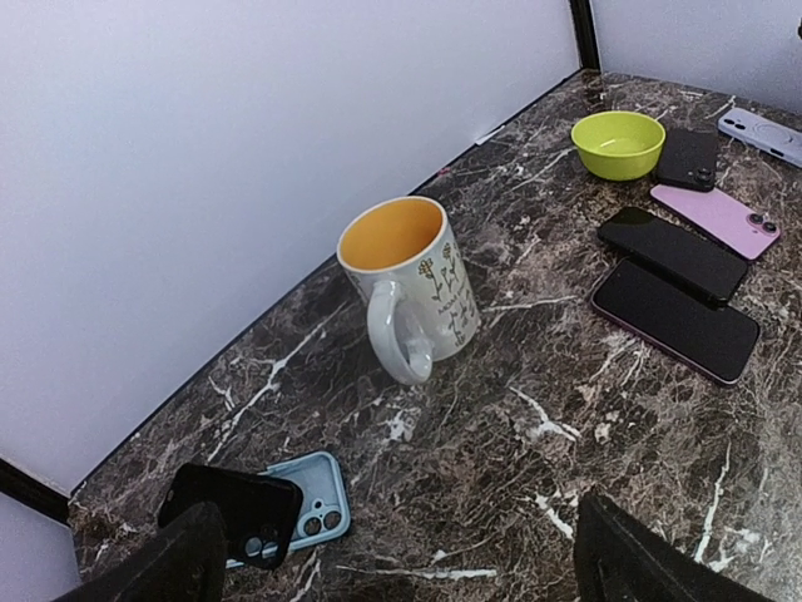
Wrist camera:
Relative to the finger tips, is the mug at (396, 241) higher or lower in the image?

Higher

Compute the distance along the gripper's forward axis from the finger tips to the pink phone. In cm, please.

Approx. 28.8 cm

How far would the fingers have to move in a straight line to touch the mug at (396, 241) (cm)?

Approx. 28.7 cm

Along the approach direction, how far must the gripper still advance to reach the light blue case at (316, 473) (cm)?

Approx. 18.4 cm

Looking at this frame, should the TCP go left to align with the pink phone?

No

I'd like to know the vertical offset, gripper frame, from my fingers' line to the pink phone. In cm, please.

2.8 cm up

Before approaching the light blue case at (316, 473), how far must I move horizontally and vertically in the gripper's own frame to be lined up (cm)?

6.5 cm left / 17.6 cm down

